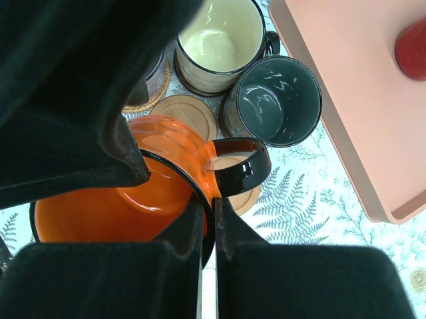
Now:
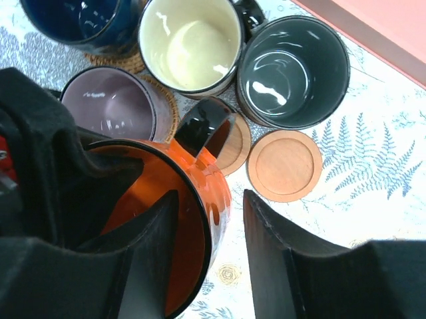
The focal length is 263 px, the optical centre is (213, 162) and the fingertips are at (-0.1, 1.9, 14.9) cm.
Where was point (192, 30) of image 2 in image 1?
[217, 36]
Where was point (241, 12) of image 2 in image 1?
[265, 38]
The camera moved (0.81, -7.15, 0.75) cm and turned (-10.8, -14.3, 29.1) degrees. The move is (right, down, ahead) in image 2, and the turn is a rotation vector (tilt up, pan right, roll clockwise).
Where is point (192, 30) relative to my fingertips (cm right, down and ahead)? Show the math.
Match in image 1: (217, 36)
Lens distortion: small
Corrected for the turn = (217, 36) rotated by (10.8, 14.3, -29.1) degrees = (202, -32)
Parallax in y = -32 − 30 = -62 px
Pixels from centre = -32 − 162 = -194 px
Depth = (focal length × move down − pixels from centre × move ahead) / parallax = (263 × (-7.15) − (-194) × 0.75) / (-62) = (-1880.45 − (-145.5)) / (-62) = -1734.95 / (-62) = 28.0 cm
Right of the camera = (x − centre x) × depth / focal length = (192 − 213) × 28.0 / 263 = -2.2 cm
Down from the camera = (y − centre y) × depth / focal length = (30 − 162) × 28.0 / 263 = -14.1 cm
Offset = (right, down, depth) − fingertips = (-2.2, -14.1, 28.0) − (-0.1, 1.9, 14.9) = (-2.1, -16.0, 13.1) cm
Between the fingers? no
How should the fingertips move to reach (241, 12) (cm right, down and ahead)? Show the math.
Match in image 1: (265, 38)
Lens distortion: small
Corrected for the turn = (265, 38) rotated by (10.8, 14.3, -29.1) degrees = (250, -67)
Parallax in y = -67 − 12 = -79 px
Pixels from centre = -67 − 162 = -229 px
Depth = (focal length × move down − pixels from centre × move ahead) / parallax = (263 × (-7.15) − (-229) × 0.75) / (-79) = (-1880.45 − (-171.75)) / (-79) = -1708.7 / (-79) = 21.6 cm
Right of the camera ≈ 2.3 cm
Down from the camera ≈ -12.5 cm
Offset = (right, down, depth) − fingertips = (2.3, -12.5, 21.6) − (-0.1, 1.9, 14.9) = (2.4, -14.4, 6.7) cm
Between the fingers? no
